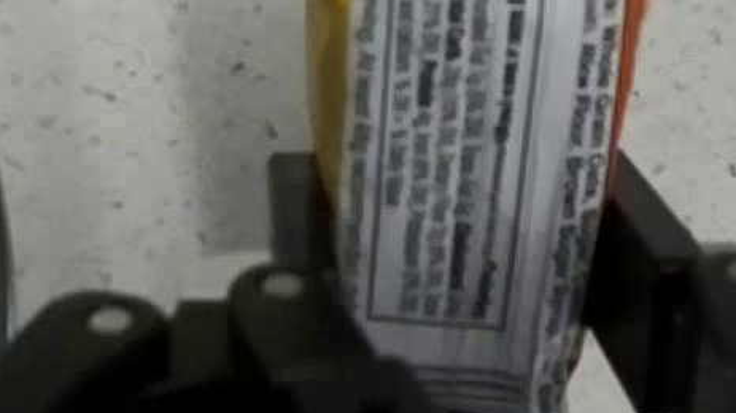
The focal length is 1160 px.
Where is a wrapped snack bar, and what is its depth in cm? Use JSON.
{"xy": [482, 35], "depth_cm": 13.7}
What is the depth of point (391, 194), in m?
0.145
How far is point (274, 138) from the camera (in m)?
0.238
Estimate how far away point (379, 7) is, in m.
0.138
